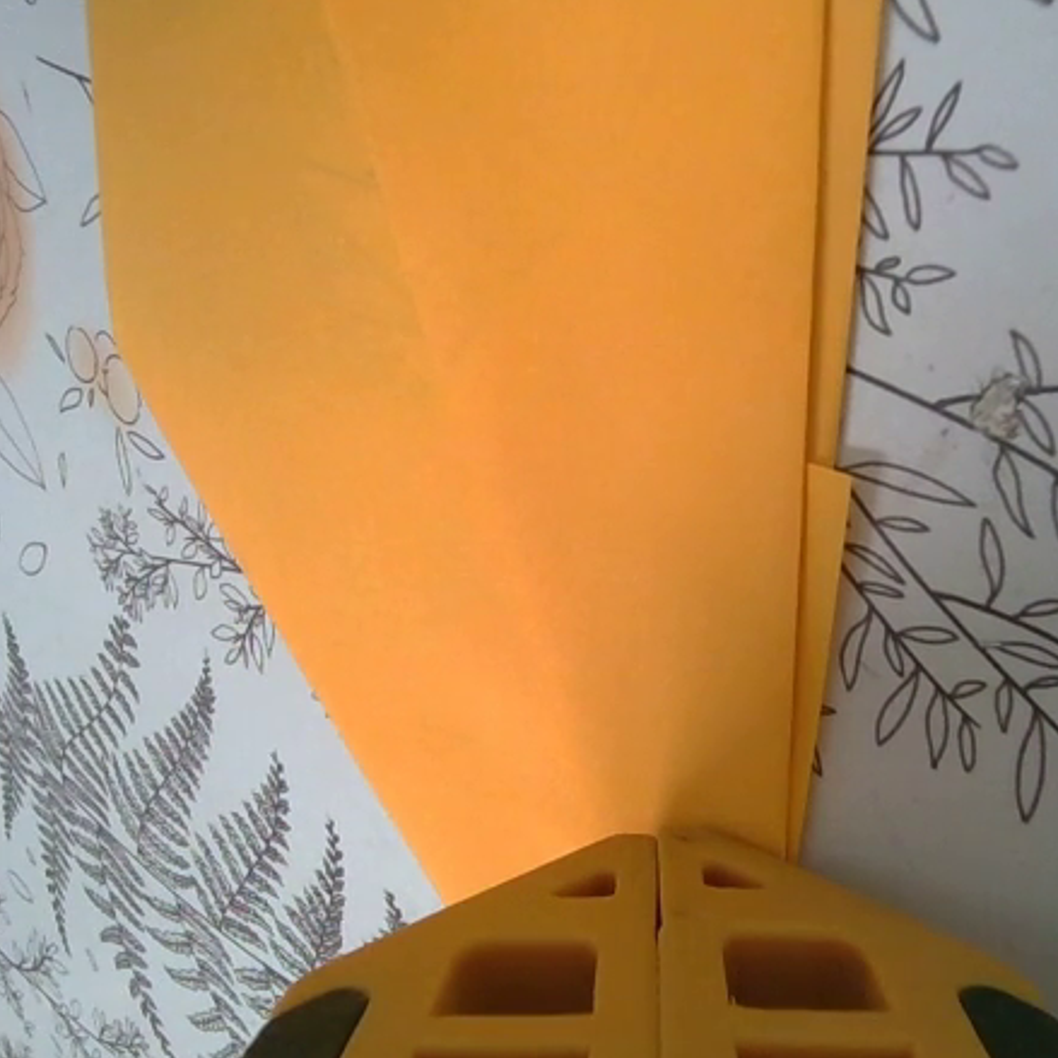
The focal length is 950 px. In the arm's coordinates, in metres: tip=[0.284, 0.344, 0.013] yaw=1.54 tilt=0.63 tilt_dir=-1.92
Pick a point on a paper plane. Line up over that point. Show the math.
Paper plane: at (584, 394)
Where the gripper would land: (670, 873)
Gap right in the image ~ -0.008 m
Gap up in the image ~ 0.047 m
Image right, in the arm's axes = (cos(yaw), sin(yaw)) = (cos(1.54), sin(1.54)) = (0.031, 1.000)
Image up, in the arm's axes = (-sin(yaw), cos(yaw)) = (-1.000, 0.031)
Move = gap right * image right + gap up * image up = -0.008 * (0.031, 1.000) + 0.047 * (-1.000, 0.031) = (-0.047, -0.007) m
New position = tip + move = (0.284, 0.344) + (-0.047, -0.007) = (0.237, 0.337) m
Length of the move = sqrt((-0.047)**2 + (-0.007)**2) = 0.048 m
Lined up to begin with (within 0.02 m)? 0.048 >= 0.02, so no
